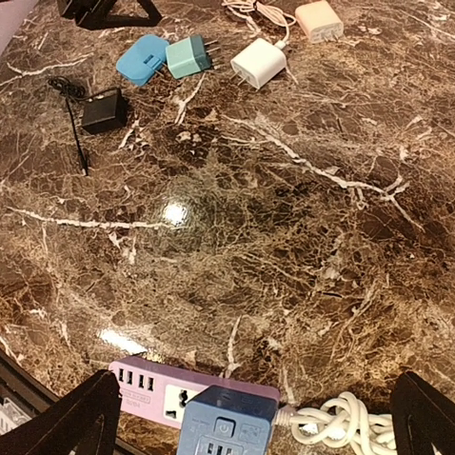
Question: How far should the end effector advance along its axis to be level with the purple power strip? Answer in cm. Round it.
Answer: 11 cm.

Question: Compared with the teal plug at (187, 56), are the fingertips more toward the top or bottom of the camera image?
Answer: Bottom.

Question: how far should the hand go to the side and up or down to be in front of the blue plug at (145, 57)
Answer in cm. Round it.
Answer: 14 cm to the left; 13 cm up.

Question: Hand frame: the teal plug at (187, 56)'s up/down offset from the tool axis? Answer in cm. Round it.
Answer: 12 cm up.

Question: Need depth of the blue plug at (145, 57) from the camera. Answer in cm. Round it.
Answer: 34 cm.

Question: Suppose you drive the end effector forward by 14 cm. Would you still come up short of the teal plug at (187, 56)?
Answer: Yes.

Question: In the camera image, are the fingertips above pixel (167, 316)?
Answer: No.

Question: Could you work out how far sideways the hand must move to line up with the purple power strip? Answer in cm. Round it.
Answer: 10 cm to the left.

